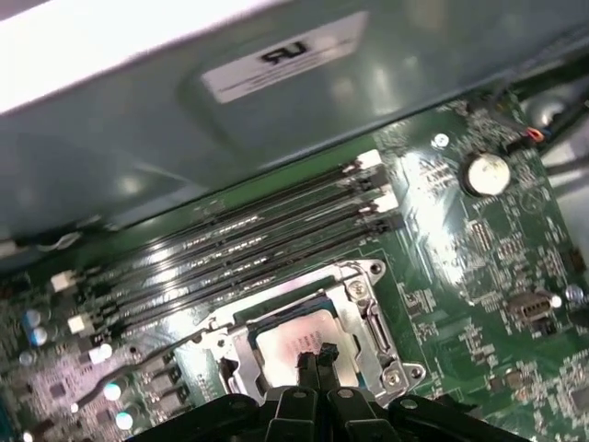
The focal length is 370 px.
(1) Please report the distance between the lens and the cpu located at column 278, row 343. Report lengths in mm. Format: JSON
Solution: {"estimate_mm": 173}
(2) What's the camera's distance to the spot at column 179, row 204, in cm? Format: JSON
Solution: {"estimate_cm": 17.9}
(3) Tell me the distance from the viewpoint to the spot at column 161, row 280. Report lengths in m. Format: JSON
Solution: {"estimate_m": 0.179}
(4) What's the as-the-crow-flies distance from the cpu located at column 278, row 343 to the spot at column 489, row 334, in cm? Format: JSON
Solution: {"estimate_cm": 10.6}
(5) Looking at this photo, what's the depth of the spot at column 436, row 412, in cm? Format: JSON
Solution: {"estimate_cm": 10.0}
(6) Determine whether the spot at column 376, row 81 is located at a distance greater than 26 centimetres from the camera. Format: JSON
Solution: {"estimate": false}
